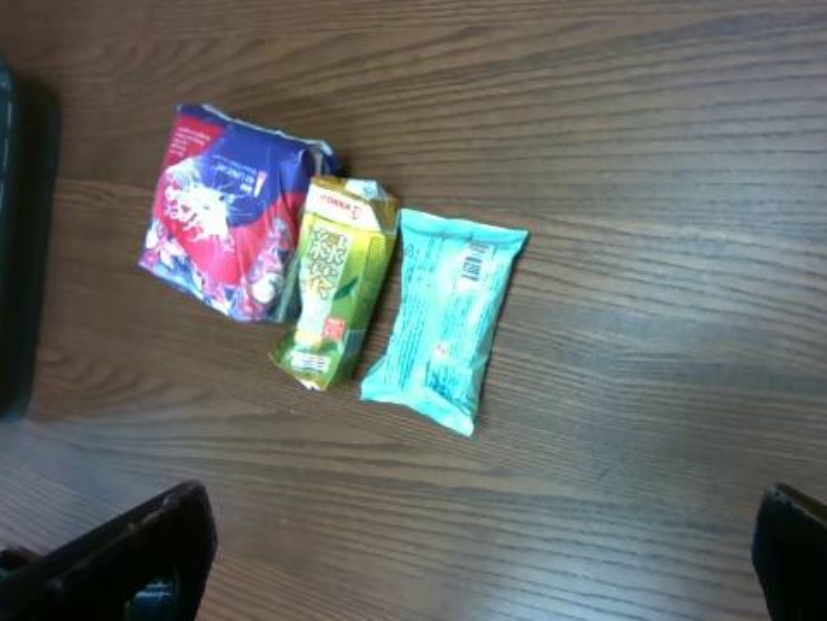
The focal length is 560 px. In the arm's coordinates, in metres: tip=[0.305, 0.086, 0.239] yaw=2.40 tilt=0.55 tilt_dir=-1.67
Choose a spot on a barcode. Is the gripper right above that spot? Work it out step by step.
Barcode: at (476, 249)
Where the gripper would land: (629, 370)
Error right in the picture ≈ -0.091 m
Error up in the picture ≈ 0.073 m
Picture right, in the arm's axes = (cos(yaw), sin(yaw)) = (cos(2.40), sin(2.40)) = (-0.737, 0.675)
Picture up, in the arm's axes = (-sin(yaw), cos(yaw)) = (-0.675, -0.737)
Move = error right × picture right + error up × picture up = -0.091 × (-0.737, 0.675) + 0.073 × (-0.675, -0.737) = (0.018, -0.115) m
Goal = tip + move = (0.305, 0.086) + (0.018, -0.115) = (0.323, -0.029) m
Distance to move = √(0.018² + (-0.115)²) = 0.116 m
Lined up (within 0.02 m)? 0.116 ≥ 0.02, so no
